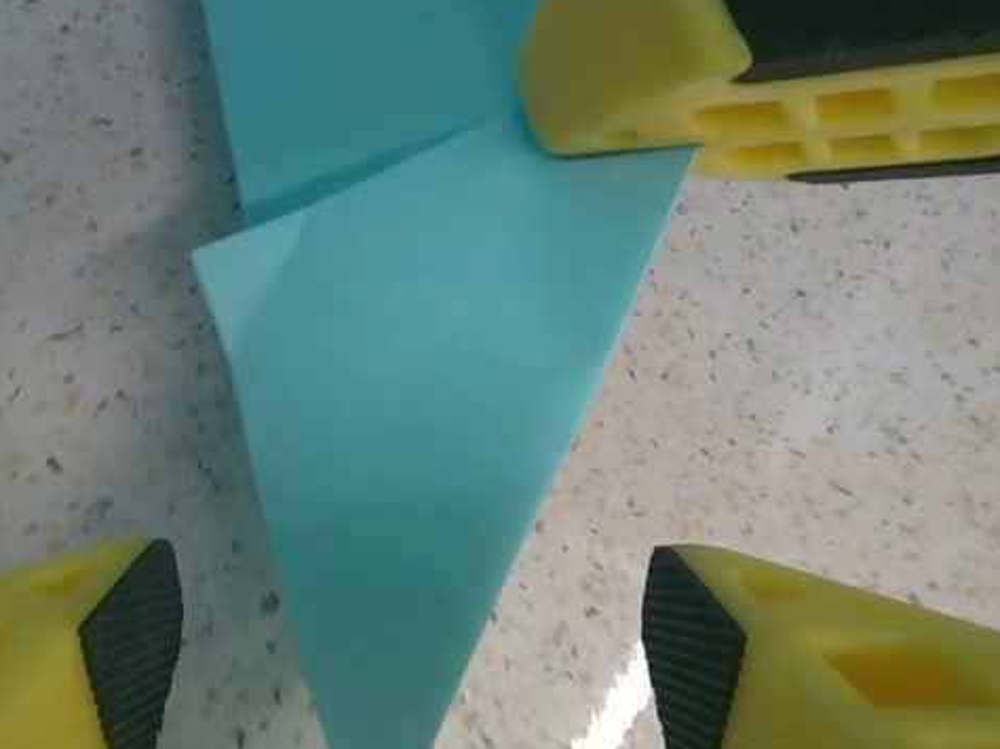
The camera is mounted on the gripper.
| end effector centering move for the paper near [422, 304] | Right: 1 mm / up: 14 mm. |
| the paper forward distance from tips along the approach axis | 41 mm. |
